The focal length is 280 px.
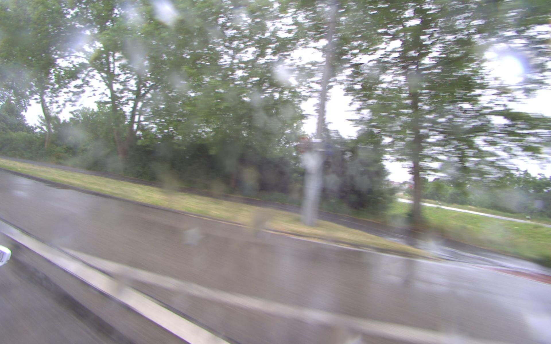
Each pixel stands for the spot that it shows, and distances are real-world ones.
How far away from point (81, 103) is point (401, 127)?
25335mm

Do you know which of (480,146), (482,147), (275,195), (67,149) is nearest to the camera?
(480,146)

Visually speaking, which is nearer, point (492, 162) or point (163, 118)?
point (492, 162)

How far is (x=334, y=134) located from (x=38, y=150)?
29668 mm

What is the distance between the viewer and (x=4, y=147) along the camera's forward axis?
3127cm

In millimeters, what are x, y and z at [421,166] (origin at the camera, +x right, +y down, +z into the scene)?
(7122, -651, 13965)

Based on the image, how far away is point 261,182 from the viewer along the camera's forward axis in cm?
2134

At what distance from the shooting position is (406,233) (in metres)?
12.5

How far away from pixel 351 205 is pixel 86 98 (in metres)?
19.7

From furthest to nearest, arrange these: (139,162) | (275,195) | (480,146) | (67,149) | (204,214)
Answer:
(67,149) > (139,162) > (275,195) > (480,146) > (204,214)

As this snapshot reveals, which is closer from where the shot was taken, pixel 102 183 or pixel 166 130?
pixel 102 183

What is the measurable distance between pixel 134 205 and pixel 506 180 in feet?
53.6

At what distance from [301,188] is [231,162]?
512cm

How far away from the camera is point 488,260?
937 centimetres

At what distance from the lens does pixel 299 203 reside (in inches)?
667

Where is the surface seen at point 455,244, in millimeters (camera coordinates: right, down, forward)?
(7278, 2528, 11500)

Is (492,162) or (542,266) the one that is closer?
(542,266)

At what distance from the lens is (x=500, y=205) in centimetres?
6328

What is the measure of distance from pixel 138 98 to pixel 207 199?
48.2 feet

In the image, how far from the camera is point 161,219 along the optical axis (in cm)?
831

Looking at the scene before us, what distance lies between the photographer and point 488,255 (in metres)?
10.2

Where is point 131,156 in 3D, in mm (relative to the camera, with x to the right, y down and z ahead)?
(-11984, -1813, 23298)

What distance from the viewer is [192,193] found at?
1696 cm
